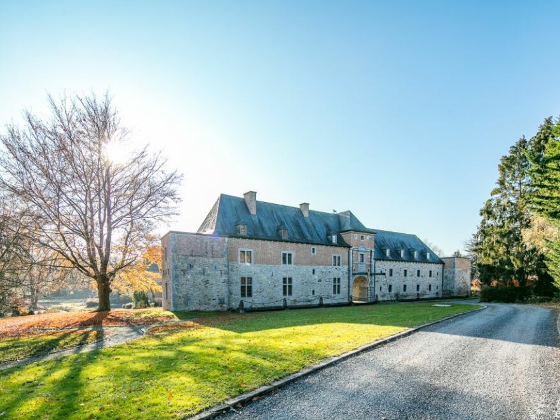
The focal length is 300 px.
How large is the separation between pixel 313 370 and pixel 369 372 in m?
1.40

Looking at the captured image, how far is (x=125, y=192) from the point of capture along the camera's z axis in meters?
21.0

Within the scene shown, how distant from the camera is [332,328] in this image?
1270 centimetres

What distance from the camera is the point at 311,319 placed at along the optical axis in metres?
16.1

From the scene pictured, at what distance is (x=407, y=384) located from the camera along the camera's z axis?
6.44 meters

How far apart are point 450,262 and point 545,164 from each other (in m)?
26.7

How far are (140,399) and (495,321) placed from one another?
53.8 ft

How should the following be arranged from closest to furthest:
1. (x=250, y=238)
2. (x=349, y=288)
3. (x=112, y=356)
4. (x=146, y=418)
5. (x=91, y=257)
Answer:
(x=146, y=418), (x=112, y=356), (x=91, y=257), (x=250, y=238), (x=349, y=288)

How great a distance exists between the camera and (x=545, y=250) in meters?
19.1

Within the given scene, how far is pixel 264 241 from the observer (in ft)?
84.6

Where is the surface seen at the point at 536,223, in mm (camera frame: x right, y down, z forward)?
(21105, 1121, 23352)

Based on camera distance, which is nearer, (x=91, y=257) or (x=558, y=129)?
(x=558, y=129)

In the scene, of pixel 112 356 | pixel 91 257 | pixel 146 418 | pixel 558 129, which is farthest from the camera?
pixel 91 257

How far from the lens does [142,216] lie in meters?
21.8

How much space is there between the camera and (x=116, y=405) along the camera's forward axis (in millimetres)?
5584

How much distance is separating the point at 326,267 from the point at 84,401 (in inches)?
978

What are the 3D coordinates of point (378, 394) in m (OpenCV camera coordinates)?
(2.01, 3.75, 5.95)

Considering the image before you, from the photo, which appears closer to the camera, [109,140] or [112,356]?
[112,356]

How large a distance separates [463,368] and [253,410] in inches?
220

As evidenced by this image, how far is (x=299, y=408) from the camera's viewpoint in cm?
546

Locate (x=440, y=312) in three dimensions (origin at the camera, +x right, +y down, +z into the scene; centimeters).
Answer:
(986, 627, 1767)

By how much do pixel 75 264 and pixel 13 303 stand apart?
654 centimetres

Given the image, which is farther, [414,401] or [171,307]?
[171,307]
